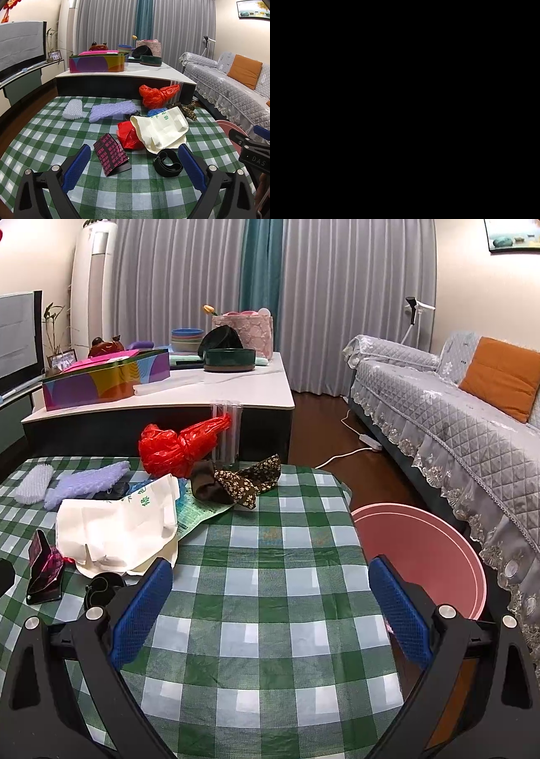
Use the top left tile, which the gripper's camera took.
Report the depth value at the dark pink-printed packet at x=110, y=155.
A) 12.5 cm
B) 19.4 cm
B)
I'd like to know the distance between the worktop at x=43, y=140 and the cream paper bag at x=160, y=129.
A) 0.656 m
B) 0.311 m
B)
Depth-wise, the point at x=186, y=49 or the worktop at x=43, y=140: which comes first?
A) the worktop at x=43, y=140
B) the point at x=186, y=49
A)
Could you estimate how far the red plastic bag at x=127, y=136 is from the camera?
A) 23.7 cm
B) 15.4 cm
A)
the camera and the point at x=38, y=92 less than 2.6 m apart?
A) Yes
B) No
A)
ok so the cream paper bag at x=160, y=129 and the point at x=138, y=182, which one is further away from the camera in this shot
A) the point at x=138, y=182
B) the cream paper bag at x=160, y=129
B)
